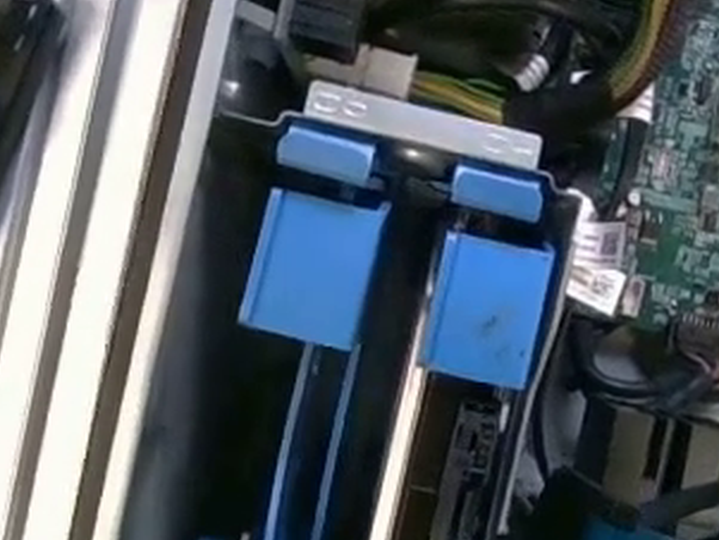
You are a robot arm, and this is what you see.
Q: Identify the one closer to the camera: the spot at (402, 483) or the spot at (82, 345).
A: That would be the spot at (402, 483).
Q: So how far is the spot at (419, 254) from the spot at (82, 345), in cm?
A: Around 18.4 centimetres.
Q: Depth to the spot at (82, 225), please. Answer in cm.
A: Maybe 34.4 centimetres.
Q: Give me the difference in range between the spot at (80, 364) and the spot at (340, 56), the first being farther. Answer in cm.
A: Something like 14.6 centimetres.
Q: How far are the spot at (82, 225) and the spot at (340, 56) from each other, in cm?
A: I get 17.4 centimetres.
Q: What's farther from the viewpoint: the spot at (197, 175) or the spot at (419, 254)?
A: I'd go with the spot at (419, 254).
Q: The spot at (197, 175) from the spot at (402, 483), distance, in cm?
A: Straight line: 7.0 centimetres.
